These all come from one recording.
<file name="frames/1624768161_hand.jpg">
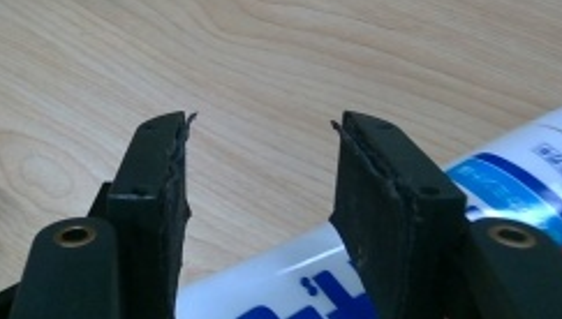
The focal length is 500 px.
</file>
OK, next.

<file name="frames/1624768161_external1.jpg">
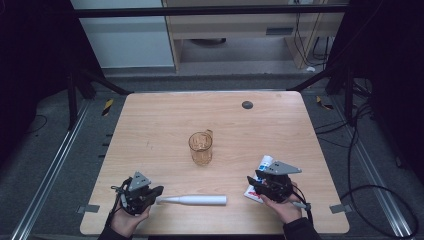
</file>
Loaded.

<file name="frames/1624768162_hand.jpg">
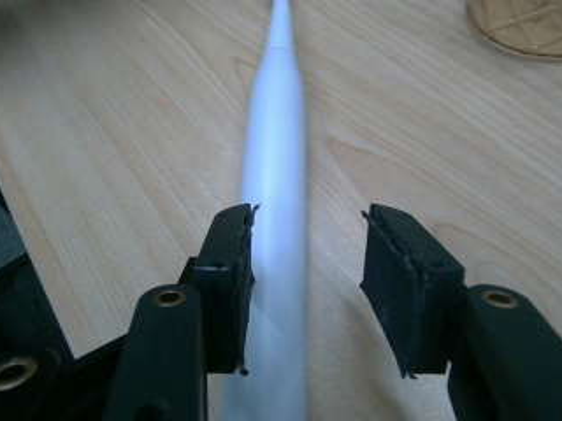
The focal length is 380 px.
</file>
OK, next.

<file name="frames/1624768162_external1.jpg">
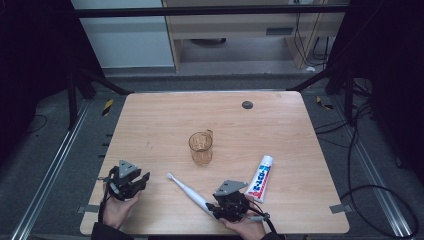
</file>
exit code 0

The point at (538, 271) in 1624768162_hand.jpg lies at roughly 0.130 meters from the camera.
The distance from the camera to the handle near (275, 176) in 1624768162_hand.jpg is 0.139 meters.
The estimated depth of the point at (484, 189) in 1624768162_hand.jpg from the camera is 0.146 meters.
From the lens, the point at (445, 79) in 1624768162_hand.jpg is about 0.174 meters away.
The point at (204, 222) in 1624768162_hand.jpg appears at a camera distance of 0.153 meters.
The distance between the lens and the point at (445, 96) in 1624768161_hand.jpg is 0.197 meters.
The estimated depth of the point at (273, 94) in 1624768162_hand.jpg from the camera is 0.159 meters.
